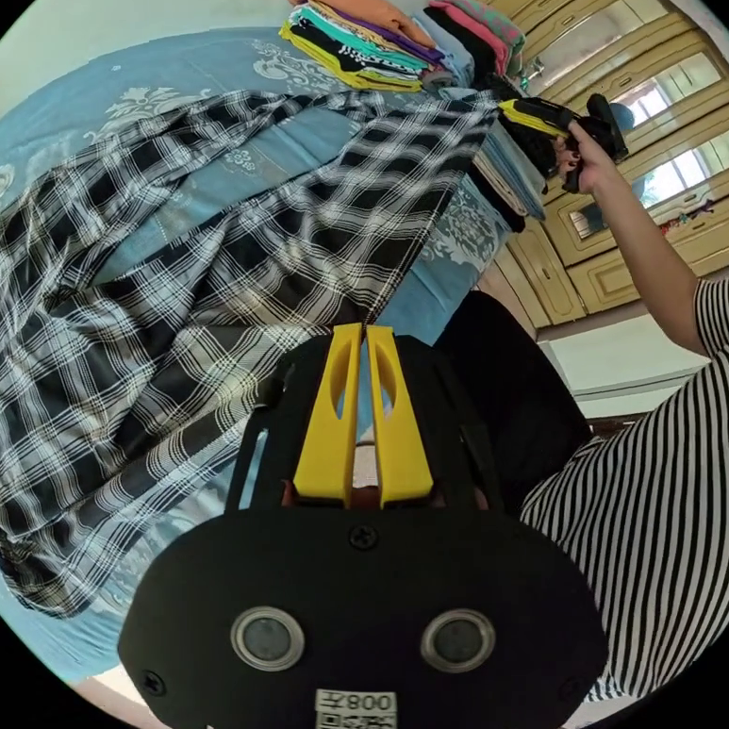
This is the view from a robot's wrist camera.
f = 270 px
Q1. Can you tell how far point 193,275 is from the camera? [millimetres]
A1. 267 mm

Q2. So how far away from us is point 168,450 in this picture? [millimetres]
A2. 214 mm

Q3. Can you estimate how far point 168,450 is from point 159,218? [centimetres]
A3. 29.3 cm

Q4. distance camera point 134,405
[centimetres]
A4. 22.1 cm

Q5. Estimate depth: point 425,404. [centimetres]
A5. 8.6 cm

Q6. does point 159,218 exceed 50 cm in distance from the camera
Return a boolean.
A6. false

